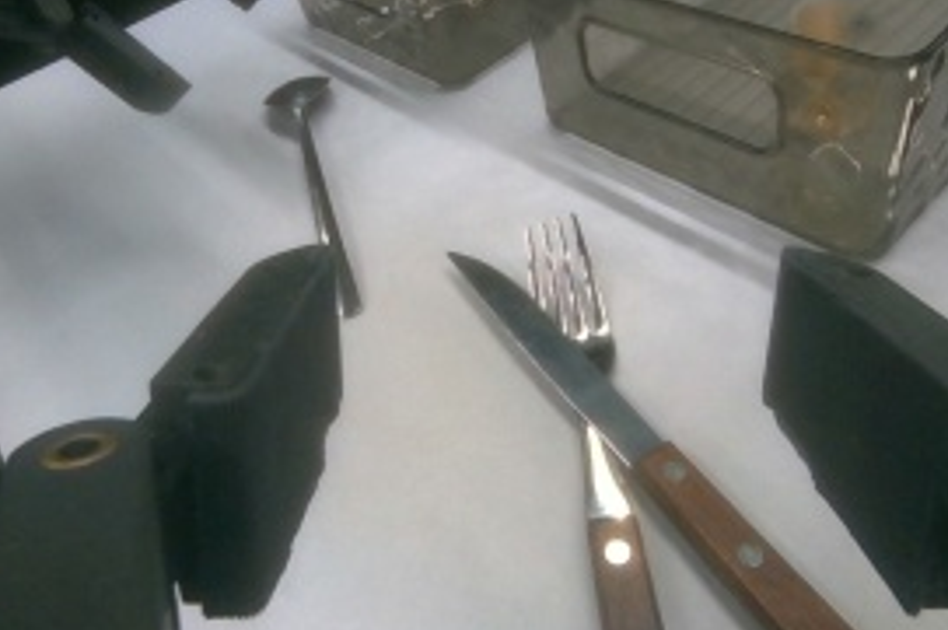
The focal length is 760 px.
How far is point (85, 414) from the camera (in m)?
0.270
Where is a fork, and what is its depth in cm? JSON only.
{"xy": [564, 292], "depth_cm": 26.4}
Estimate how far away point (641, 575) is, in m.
0.182
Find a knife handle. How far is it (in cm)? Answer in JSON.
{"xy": [750, 579], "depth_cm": 17.5}
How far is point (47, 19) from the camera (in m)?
0.249
